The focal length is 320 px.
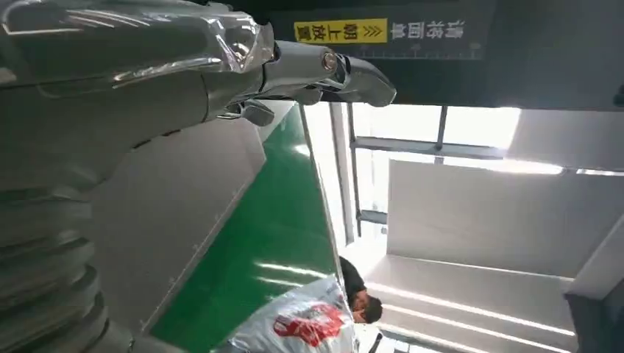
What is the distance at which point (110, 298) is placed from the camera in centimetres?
30.9
